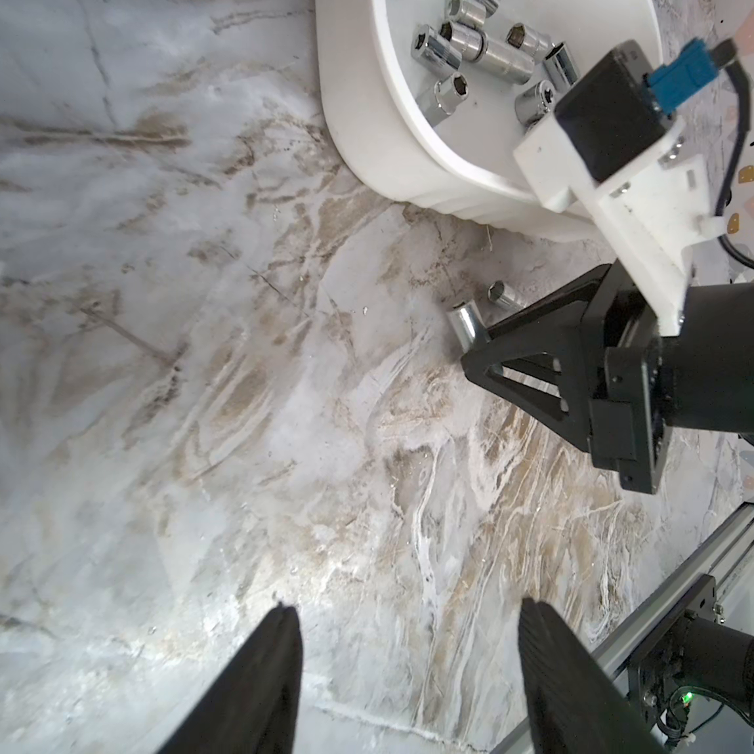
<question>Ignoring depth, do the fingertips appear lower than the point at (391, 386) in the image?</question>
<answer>yes</answer>
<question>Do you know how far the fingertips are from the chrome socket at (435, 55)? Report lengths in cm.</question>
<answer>25.7 centimetres</answer>
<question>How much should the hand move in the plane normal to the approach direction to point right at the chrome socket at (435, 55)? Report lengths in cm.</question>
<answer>1.2 centimetres right and 12.5 centimetres up</answer>
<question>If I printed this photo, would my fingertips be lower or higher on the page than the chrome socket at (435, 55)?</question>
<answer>lower</answer>
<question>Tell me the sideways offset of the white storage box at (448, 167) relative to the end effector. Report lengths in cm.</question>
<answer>1.4 centimetres right</answer>
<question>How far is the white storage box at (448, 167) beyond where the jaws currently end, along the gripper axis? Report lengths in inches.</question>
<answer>4.9 inches</answer>
